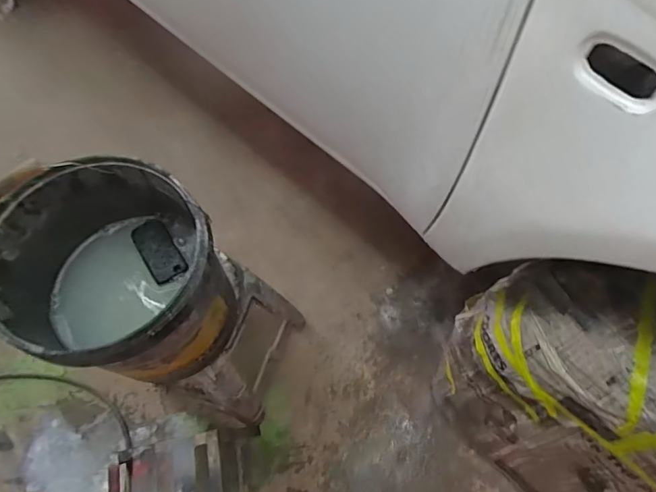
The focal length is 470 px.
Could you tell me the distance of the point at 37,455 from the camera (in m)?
1.089

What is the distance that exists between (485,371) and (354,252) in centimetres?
69.6

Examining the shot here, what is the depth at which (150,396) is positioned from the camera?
127.1cm

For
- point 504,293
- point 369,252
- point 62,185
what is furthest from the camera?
point 369,252

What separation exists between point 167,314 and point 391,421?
862mm

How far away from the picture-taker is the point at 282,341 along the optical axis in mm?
1274

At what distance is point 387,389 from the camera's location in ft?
4.405

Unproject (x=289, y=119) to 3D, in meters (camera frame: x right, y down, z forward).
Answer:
(-0.075, -0.259, 1.015)

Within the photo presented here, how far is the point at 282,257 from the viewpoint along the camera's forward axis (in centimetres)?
143.0

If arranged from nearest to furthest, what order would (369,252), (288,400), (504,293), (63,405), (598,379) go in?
(598,379)
(504,293)
(63,405)
(288,400)
(369,252)

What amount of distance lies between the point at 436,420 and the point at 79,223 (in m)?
0.983

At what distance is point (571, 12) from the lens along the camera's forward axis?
42.0 cm

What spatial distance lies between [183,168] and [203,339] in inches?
38.96

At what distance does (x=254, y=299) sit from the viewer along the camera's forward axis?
3.399ft

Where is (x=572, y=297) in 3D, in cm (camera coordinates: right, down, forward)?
(39.2, 8.2, 72.0)

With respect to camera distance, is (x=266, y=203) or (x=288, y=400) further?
(x=266, y=203)

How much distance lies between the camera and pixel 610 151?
450mm

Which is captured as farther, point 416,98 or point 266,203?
point 266,203

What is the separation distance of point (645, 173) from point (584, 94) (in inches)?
3.73

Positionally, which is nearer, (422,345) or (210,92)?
(422,345)

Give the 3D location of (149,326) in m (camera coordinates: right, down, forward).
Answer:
(-0.224, 0.104, 0.617)

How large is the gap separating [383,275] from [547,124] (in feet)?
3.312

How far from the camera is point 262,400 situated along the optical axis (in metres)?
1.308
